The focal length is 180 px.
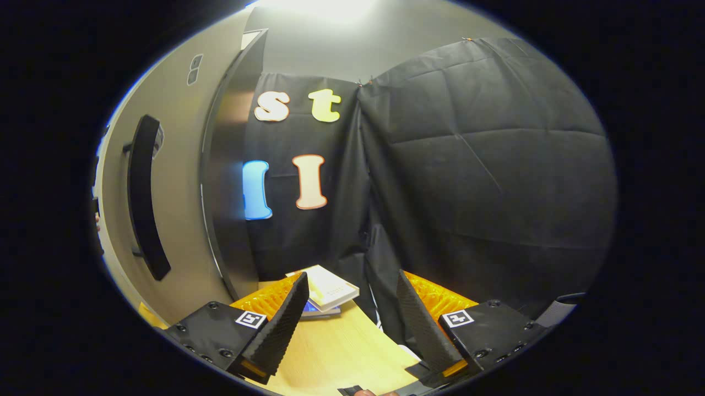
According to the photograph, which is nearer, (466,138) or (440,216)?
(466,138)

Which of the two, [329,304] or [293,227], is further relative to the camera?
[293,227]

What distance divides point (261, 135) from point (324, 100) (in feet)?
1.456

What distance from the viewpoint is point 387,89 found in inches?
27.73

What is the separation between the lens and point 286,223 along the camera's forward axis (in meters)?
0.770

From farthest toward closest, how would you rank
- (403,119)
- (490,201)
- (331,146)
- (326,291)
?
(331,146), (403,119), (326,291), (490,201)

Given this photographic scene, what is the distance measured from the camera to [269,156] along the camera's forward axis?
724 mm

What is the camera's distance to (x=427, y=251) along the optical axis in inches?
24.31

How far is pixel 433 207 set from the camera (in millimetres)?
570

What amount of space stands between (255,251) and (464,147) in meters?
0.937

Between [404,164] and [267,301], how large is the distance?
677mm

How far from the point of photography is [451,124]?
1.474 ft

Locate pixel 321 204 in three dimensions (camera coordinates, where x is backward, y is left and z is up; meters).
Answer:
(-0.864, 0.157, -0.016)

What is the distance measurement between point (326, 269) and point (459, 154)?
0.863 meters

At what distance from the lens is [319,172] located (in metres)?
0.854

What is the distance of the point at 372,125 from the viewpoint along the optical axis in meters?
0.839

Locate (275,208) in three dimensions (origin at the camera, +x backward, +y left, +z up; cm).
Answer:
(-74.2, 35.4, -3.1)

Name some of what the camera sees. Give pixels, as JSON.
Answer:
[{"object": "open cabinet door", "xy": [171, 220]}, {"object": "wooden table", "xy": [336, 357]}]
